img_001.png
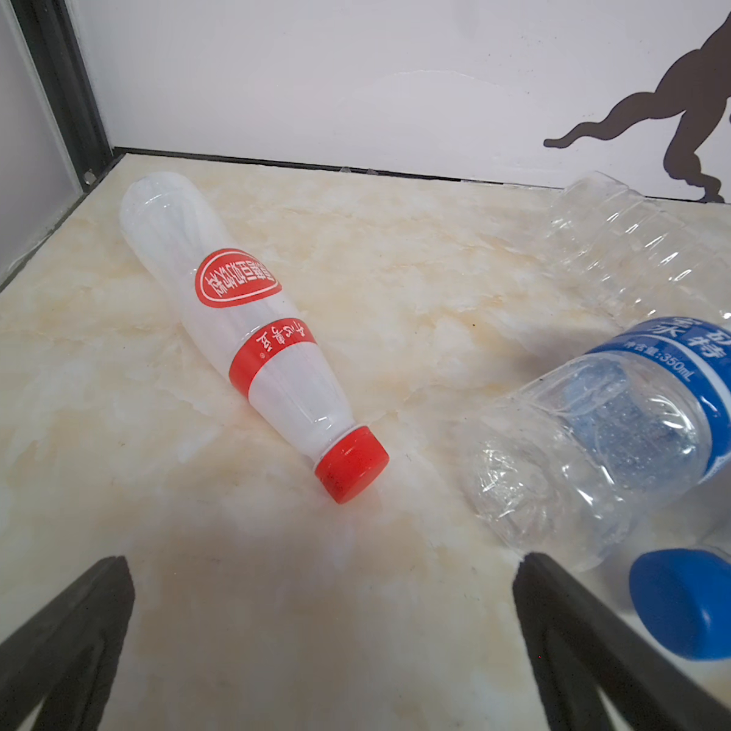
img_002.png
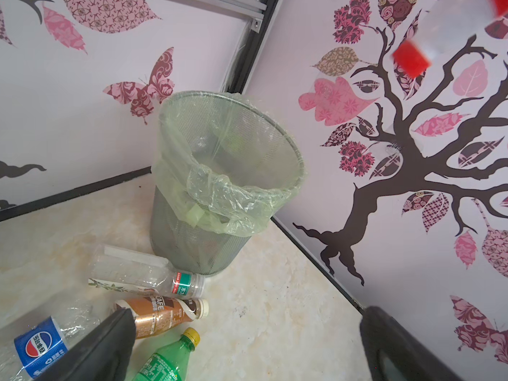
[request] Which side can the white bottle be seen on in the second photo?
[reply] left
